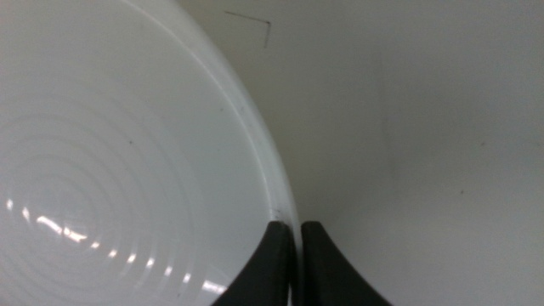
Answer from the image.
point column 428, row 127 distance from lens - 11 centimetres
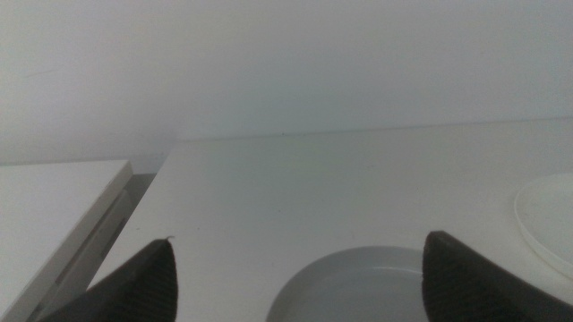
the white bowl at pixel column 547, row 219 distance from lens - 41 centimetres
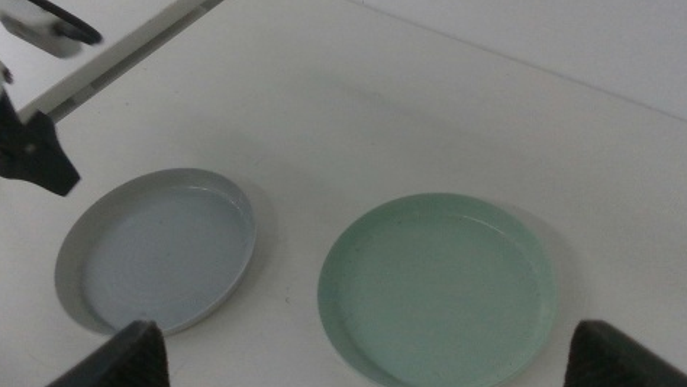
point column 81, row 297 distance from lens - 58 centimetres
